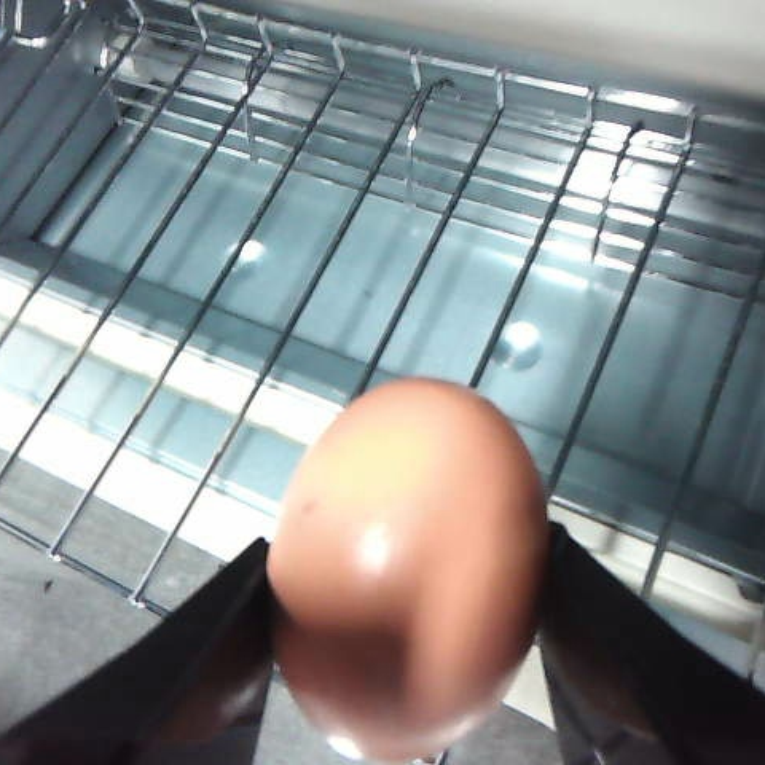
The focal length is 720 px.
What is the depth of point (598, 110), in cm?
23.1
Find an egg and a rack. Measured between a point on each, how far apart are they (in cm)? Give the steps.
Egg: pixel (407, 561), depth ~ 9.5 cm
Rack: pixel (725, 206), depth ~ 23.1 cm
Gap in the image plane ~ 13.0 cm
Depth gap = 23.1 - 9.5 = 13.6 cm
Distance = sqrt(gap in the image plane**2 + depth gap**2) = sqrt(13.0**2 + 13.6**2) = 18.8 cm
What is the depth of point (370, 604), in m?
0.095
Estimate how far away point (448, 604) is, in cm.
9.5
